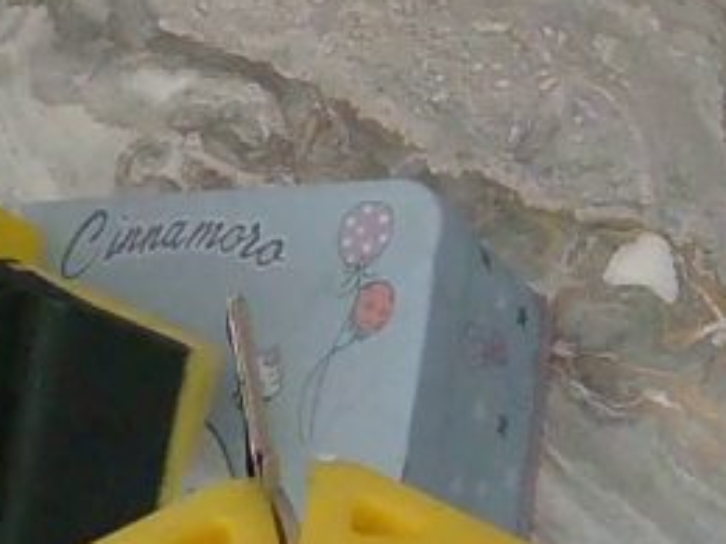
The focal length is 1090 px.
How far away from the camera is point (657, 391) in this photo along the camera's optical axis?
297 millimetres

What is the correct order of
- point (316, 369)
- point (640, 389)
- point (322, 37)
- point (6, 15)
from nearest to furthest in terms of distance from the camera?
point (316, 369), point (640, 389), point (322, 37), point (6, 15)

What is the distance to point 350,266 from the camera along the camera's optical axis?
265mm

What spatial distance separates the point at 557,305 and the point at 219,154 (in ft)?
0.500

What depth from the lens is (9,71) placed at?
0.506 metres

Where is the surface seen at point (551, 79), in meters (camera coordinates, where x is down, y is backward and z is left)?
(-0.061, -0.347, -0.059)

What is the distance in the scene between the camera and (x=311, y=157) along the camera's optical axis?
38.7 centimetres

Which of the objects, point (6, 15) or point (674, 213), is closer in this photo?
point (674, 213)

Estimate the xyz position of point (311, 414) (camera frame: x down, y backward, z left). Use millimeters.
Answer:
(32, -254, 12)

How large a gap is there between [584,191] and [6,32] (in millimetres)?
324

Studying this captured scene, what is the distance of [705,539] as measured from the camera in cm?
27.9

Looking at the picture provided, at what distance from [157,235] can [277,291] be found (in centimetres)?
4.9

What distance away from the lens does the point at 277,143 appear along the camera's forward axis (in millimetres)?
398

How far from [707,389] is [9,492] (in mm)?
179

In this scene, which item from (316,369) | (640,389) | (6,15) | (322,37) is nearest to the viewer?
(316,369)

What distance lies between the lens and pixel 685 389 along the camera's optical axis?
29.3 cm

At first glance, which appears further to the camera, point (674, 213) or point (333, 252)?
point (674, 213)

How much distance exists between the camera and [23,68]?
0.500m

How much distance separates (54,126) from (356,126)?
16.2cm

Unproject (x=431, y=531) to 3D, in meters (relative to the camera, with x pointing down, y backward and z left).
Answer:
(0.019, -0.084, -0.005)

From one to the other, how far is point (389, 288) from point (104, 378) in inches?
3.05

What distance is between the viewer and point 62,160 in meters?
0.459
